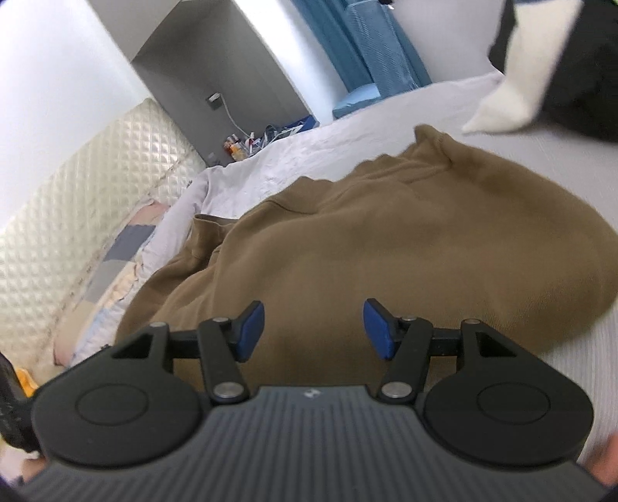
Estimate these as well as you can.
The point at [477, 437] appears at a camera distance of 1.5 inches.
Between the point at [408, 344] and the point at [198, 184], the one lying at greater depth is the point at [198, 184].
The point at [86, 182] and the point at [384, 349] are 45.5 inches apart.
